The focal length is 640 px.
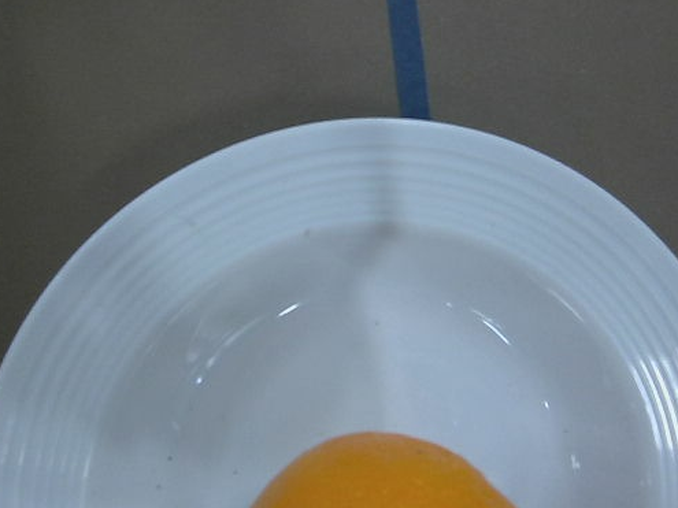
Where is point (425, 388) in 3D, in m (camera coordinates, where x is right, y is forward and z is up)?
(0.027, 0.201, -0.042)

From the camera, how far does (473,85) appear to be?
0.212 meters

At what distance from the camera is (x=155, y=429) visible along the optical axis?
18.6 centimetres

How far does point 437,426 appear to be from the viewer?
20.1 centimetres

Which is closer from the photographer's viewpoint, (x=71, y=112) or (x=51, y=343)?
(x=51, y=343)

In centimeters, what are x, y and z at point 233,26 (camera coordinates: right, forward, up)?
(-3.4, 20.5, 7.4)

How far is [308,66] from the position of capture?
20.7cm

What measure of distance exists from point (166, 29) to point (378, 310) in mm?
113

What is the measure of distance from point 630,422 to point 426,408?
0.061m

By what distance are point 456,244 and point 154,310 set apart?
3.45 inches

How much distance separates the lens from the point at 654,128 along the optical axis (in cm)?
21.7

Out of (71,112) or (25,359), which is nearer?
(25,359)

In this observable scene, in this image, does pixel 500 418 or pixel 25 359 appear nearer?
pixel 25 359

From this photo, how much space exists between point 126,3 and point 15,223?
7.9cm

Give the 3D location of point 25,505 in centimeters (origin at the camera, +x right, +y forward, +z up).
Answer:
(-8.5, 17.2, -6.8)

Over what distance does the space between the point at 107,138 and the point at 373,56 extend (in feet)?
0.296

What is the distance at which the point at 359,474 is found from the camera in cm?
15.0

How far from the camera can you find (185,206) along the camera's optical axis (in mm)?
172

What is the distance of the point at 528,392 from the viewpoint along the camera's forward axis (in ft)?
0.666

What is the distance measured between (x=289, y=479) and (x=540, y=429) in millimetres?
89

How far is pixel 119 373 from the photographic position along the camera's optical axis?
0.175 metres
